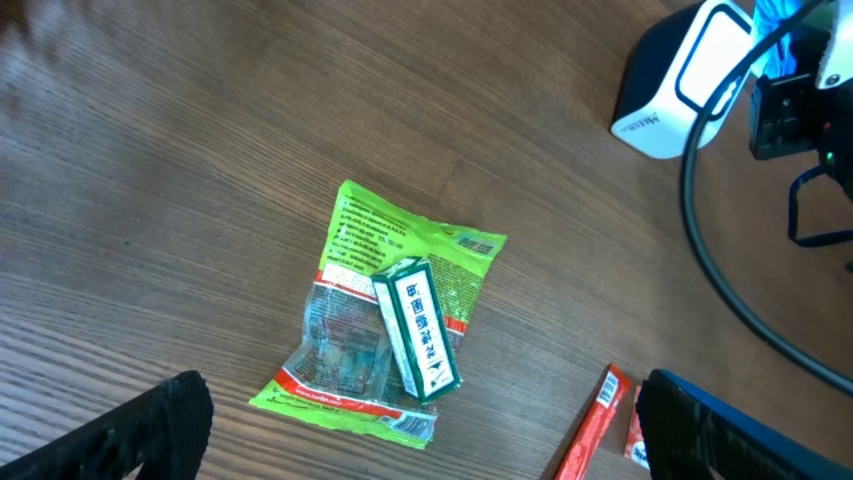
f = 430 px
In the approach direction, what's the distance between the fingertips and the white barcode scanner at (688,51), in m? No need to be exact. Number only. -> 0.33
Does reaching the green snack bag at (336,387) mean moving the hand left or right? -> left
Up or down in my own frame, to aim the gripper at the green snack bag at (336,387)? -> down
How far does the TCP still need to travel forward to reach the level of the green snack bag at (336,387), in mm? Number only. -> 137
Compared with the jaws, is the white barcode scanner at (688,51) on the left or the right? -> right
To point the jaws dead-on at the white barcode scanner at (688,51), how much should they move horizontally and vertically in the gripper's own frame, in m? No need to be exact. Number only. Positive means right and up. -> (0.22, 0.06)
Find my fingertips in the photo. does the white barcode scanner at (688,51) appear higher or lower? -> higher
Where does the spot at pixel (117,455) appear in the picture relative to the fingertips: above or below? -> below
